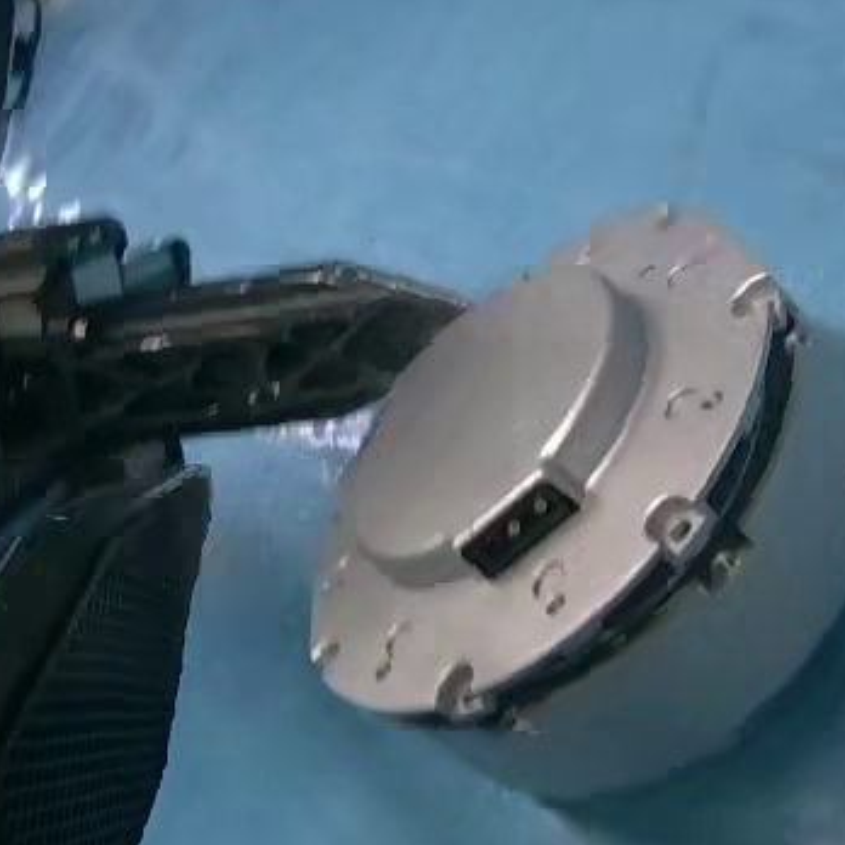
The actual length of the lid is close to 9.0 cm.
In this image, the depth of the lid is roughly 14.0 cm.
